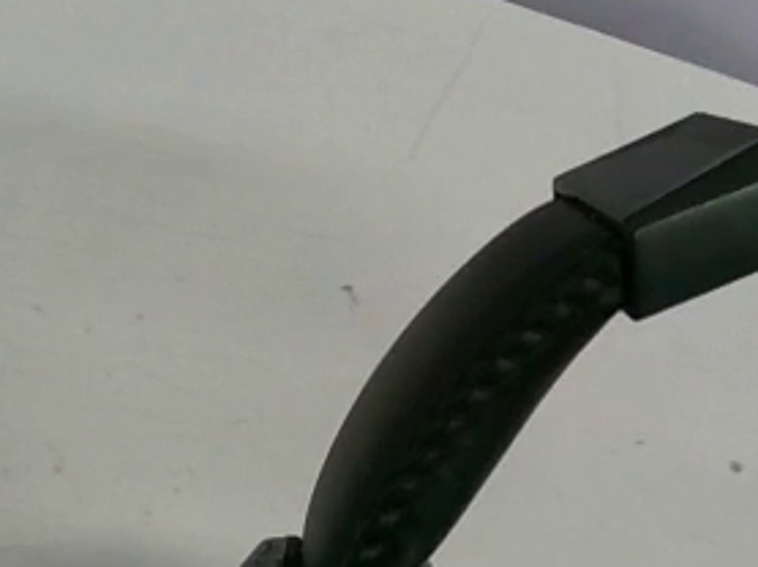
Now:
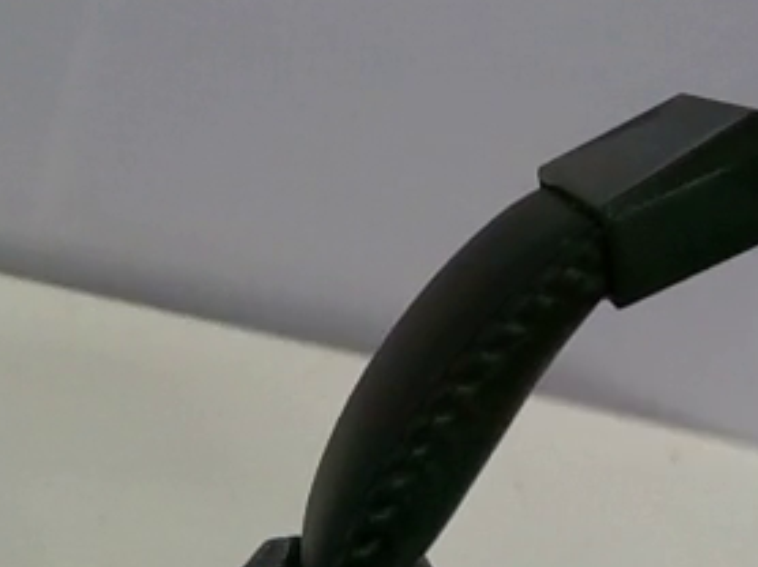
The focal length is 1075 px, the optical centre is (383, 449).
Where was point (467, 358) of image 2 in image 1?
moved
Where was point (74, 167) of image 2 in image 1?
out of view
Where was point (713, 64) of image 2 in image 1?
out of view
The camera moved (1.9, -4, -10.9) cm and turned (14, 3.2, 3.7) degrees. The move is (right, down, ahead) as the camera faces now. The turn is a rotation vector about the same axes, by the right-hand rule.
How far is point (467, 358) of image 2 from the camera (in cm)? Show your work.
Same point in image 1: it moved, so can't triangulate
Depth: about 10.8 cm
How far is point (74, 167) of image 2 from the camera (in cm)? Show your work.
Same point in image 1: out of view, so can't triangulate
Depth: about 52.3 cm
